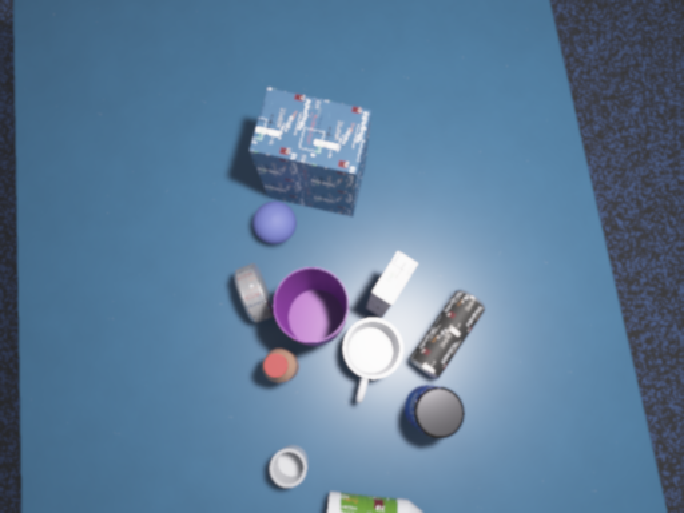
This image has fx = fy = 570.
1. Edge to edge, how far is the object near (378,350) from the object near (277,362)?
about 7.0 cm
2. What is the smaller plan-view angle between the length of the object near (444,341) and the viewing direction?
about 35 degrees
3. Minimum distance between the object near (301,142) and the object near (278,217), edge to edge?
about 1.2 cm
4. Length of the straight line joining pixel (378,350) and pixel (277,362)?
about 18.3 cm
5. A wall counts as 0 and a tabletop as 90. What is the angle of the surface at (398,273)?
about 90 degrees
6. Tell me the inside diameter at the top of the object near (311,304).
about 9.4 cm
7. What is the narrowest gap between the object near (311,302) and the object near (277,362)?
about 2.0 cm
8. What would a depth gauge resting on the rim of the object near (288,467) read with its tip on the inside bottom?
about 5.8 cm
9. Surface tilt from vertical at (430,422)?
about 89 degrees
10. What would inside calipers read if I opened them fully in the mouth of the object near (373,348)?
about 7.8 cm
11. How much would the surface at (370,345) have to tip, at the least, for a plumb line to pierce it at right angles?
about 0 degrees
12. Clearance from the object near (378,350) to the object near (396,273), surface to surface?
about 1.1 cm
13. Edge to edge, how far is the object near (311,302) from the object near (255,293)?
about 1.4 cm
